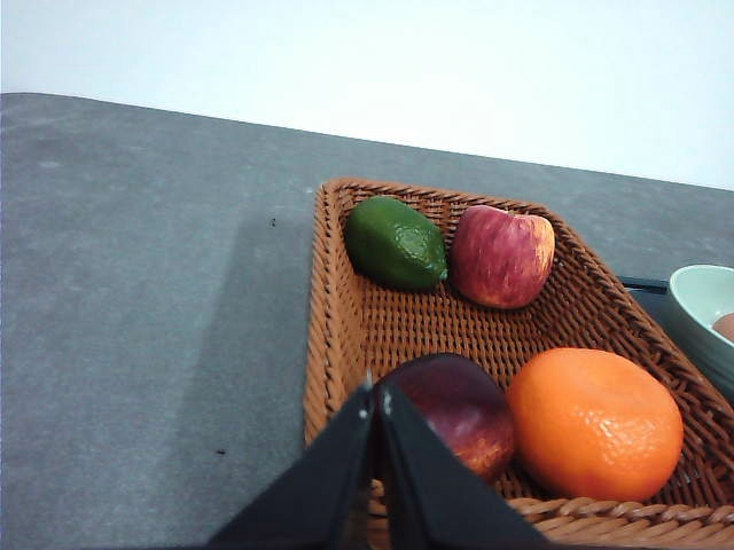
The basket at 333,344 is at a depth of 9.1 inches.
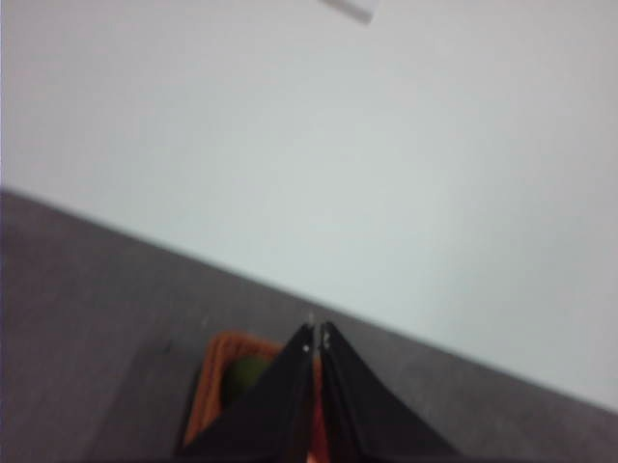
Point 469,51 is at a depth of 27.4 inches.
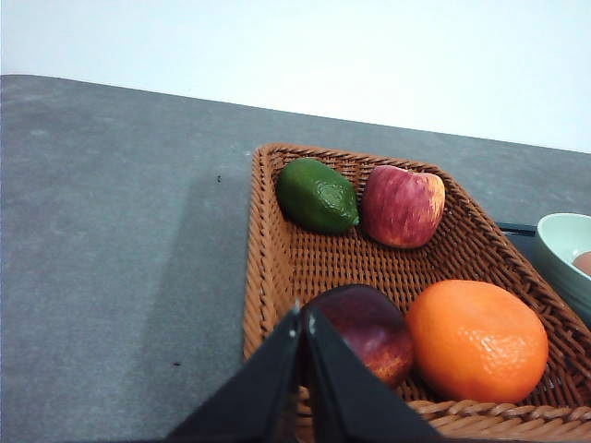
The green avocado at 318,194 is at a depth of 13.9 inches.
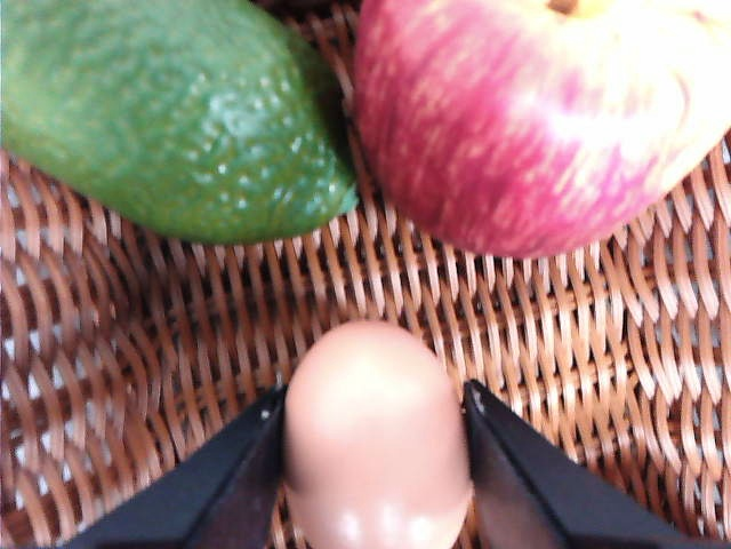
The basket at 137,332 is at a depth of 5.3 inches.
